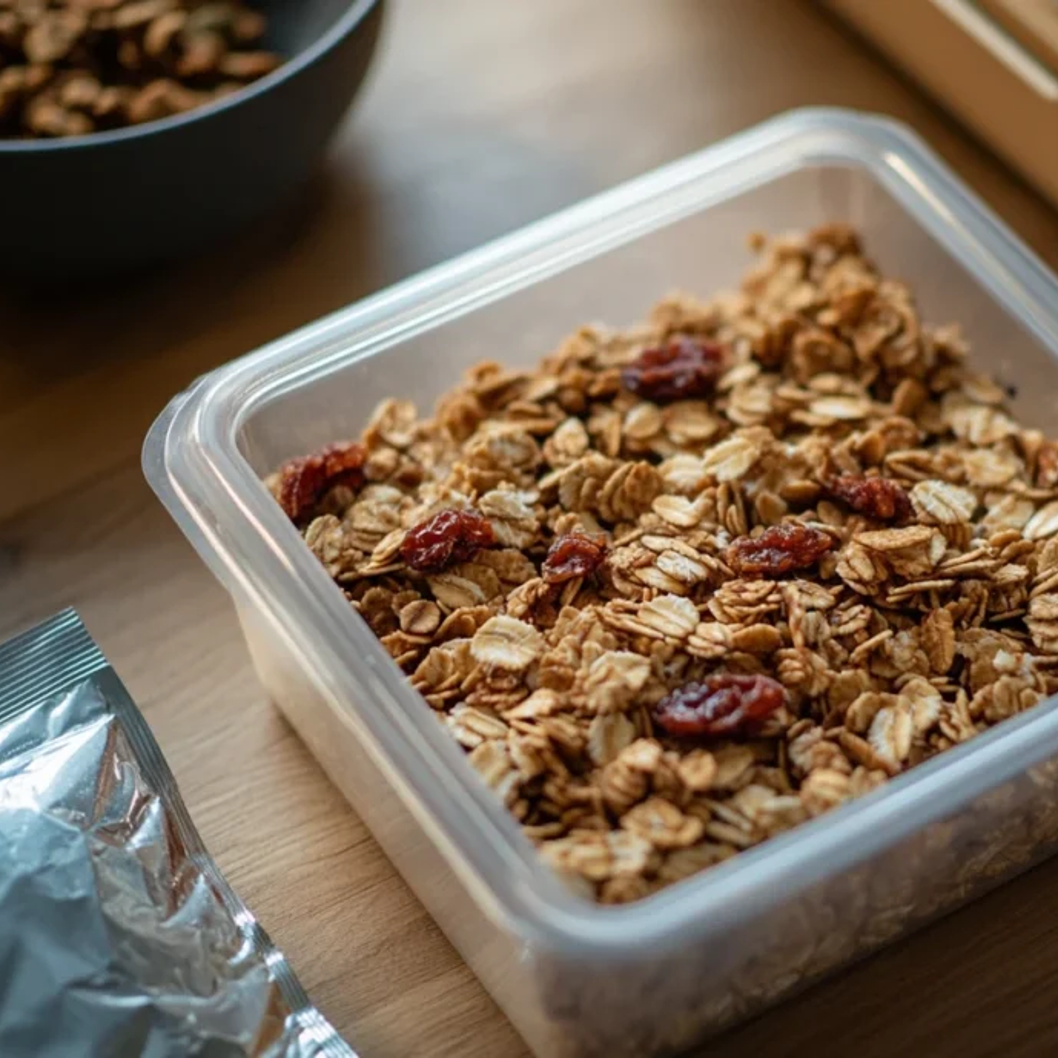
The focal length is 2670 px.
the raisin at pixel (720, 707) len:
17 millimeters
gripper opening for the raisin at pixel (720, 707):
8 millimeters
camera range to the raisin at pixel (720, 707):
347 millimeters
